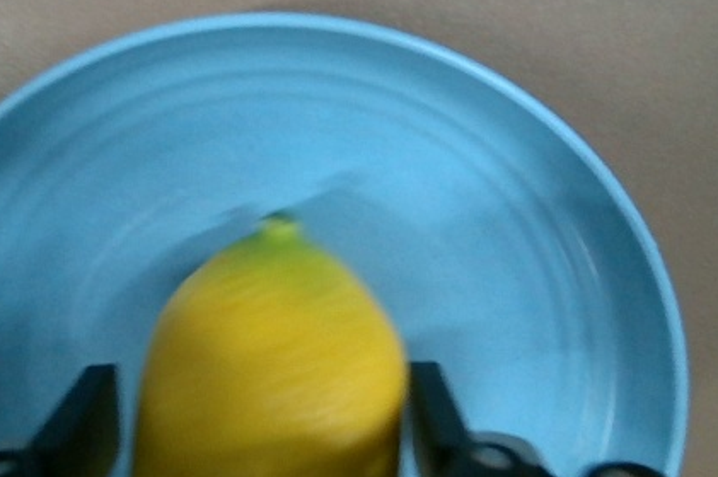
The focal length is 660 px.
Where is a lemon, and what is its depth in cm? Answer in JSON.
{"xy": [268, 389], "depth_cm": 12.6}
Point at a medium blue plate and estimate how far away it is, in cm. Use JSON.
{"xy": [84, 193], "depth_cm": 15.6}
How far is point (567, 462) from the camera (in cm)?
17.0
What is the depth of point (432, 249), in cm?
16.3
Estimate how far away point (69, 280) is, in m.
0.16
